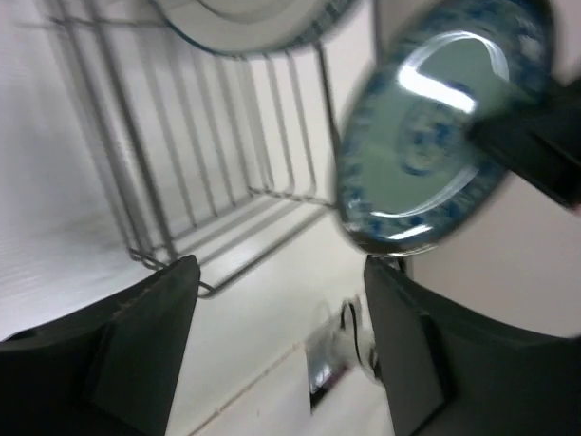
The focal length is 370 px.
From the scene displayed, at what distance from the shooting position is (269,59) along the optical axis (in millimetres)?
493

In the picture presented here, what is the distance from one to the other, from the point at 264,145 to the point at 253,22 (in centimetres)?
18.2

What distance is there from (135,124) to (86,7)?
98 mm

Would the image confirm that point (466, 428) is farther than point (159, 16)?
No

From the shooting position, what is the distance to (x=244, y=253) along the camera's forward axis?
1.545 ft

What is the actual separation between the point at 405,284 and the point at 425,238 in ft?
0.410

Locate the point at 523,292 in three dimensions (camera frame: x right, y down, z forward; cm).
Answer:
(51.4, 16.4, 80.6)

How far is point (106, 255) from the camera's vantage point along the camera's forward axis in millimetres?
327

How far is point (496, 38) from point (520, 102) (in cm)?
4.5

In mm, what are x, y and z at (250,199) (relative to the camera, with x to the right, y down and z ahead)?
(-51, -24, 474)

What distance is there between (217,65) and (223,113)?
5.4 centimetres

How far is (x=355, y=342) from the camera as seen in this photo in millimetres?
629

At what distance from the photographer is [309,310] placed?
60.1 cm

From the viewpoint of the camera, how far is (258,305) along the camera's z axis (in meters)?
0.498

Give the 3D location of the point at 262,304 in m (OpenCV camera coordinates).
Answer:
(-0.038, 0.117, 0.504)

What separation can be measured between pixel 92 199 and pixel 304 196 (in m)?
0.322

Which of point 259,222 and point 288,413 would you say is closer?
point 259,222

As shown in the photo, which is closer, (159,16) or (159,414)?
(159,414)

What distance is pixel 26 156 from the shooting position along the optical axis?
27.4 centimetres

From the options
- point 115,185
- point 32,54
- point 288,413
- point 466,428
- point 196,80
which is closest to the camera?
point 466,428

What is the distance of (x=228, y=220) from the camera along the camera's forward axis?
1.458ft

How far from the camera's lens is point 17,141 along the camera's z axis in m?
0.269

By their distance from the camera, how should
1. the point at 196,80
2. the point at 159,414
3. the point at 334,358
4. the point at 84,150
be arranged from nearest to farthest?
1. the point at 159,414
2. the point at 84,150
3. the point at 196,80
4. the point at 334,358
